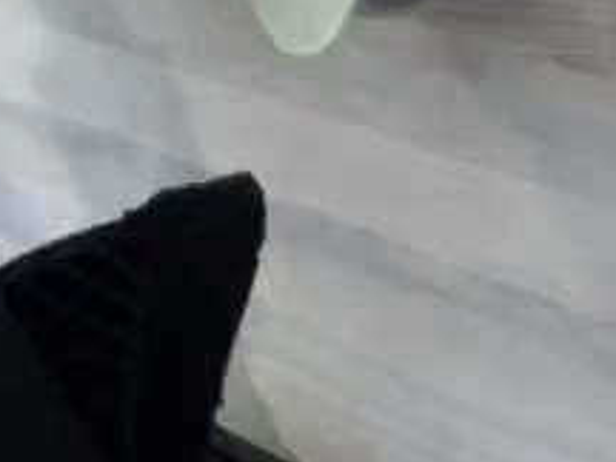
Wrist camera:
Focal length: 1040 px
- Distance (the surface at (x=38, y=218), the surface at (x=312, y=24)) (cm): 29.4
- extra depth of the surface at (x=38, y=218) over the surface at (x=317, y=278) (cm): 13.0
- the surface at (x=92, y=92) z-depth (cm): 50.6
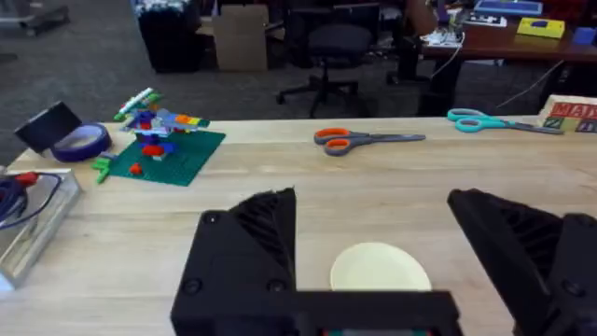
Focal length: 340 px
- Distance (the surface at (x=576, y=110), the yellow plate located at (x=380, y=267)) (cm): 52.9
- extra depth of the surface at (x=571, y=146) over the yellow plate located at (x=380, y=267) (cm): 20.7
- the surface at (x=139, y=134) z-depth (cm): 62.1
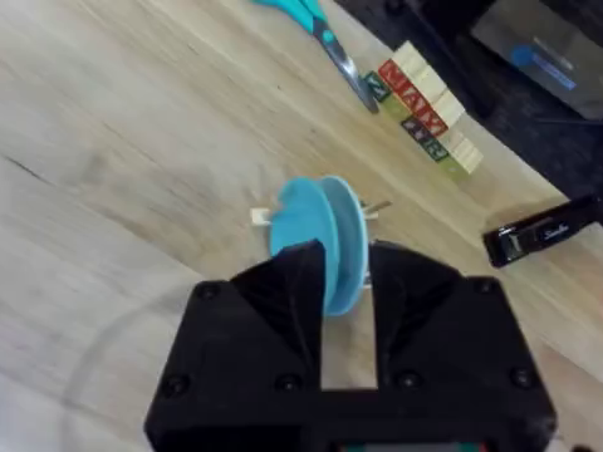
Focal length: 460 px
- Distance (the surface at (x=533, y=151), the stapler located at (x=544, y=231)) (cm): 142.6
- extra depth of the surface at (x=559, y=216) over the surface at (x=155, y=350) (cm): 8.1
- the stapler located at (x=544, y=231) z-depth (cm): 45.5
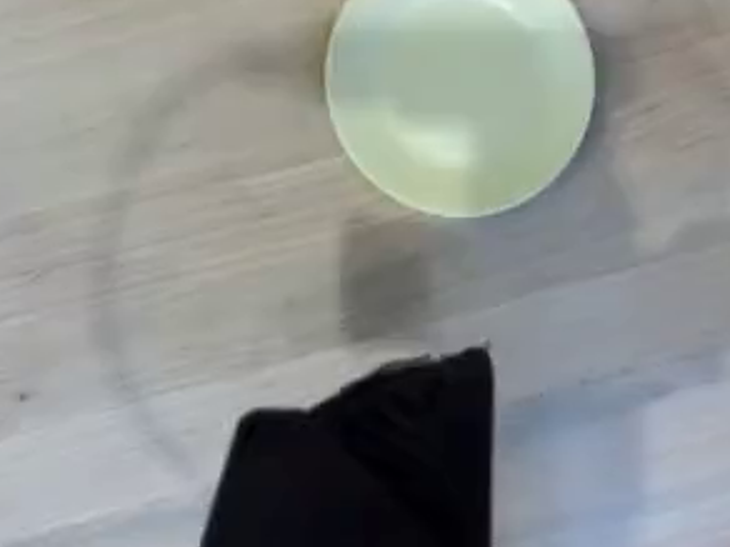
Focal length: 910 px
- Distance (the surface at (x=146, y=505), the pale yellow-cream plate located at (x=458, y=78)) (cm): 23.9
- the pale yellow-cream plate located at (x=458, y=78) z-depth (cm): 39.4
